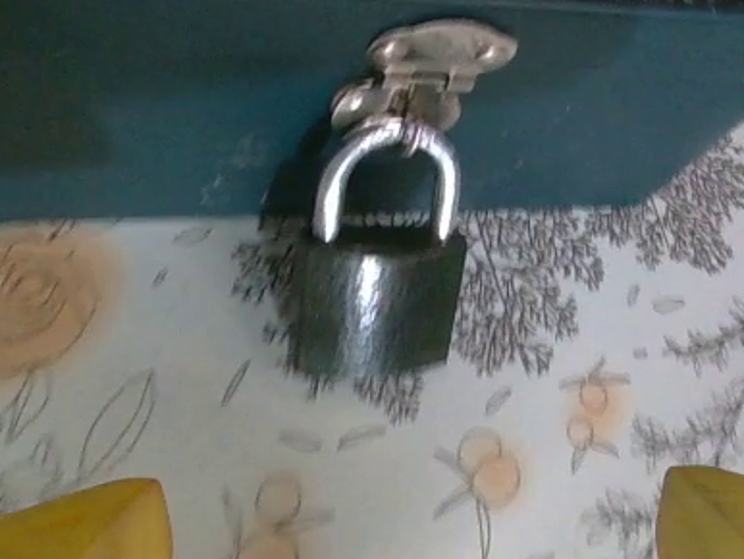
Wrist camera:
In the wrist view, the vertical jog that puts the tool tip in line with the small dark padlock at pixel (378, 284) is five millimetres up.
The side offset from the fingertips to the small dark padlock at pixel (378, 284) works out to six millimetres to the left.
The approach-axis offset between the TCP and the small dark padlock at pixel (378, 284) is forty-eight millimetres.
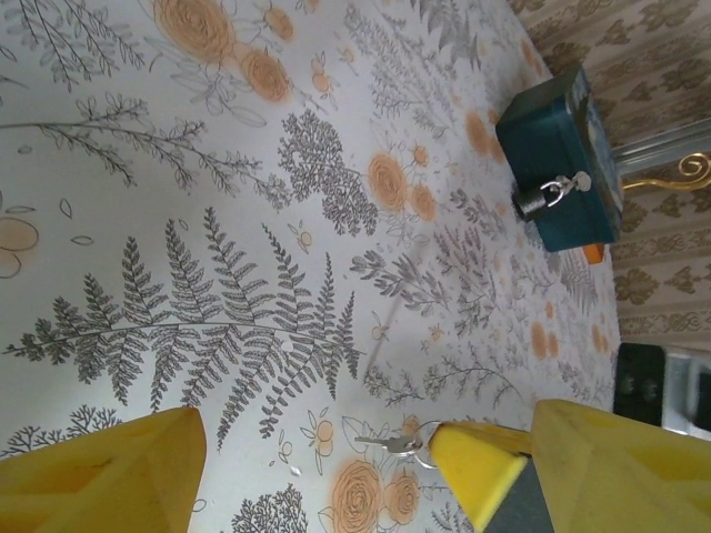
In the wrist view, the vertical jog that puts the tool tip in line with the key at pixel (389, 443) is one hundred thirty-two millimetres down.
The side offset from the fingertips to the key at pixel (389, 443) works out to fifteen millimetres to the right.
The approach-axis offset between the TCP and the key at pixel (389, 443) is one hundred thirteen millimetres.
